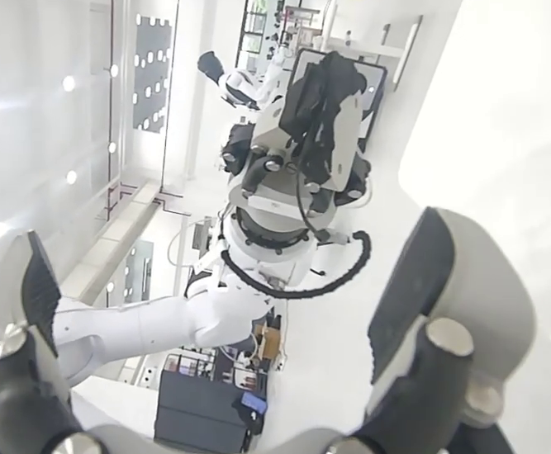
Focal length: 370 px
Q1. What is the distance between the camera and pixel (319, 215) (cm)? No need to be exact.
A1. 31 cm

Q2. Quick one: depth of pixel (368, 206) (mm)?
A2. 2899 mm

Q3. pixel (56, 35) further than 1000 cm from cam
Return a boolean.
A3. False

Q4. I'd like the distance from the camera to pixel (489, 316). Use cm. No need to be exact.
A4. 10 cm

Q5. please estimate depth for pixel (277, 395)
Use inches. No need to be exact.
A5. 188 in

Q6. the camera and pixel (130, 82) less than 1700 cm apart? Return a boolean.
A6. True

